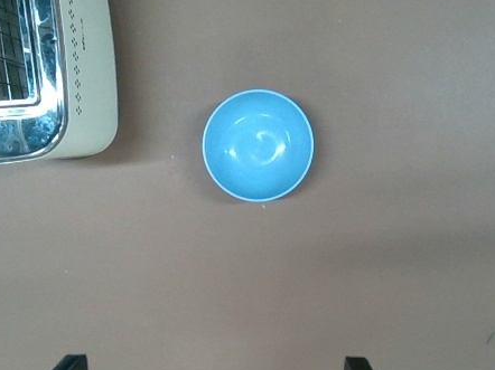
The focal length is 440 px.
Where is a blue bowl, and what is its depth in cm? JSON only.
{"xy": [258, 141], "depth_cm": 55.6}
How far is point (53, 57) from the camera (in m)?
0.41
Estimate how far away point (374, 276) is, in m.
0.60
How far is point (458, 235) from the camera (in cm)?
58.2
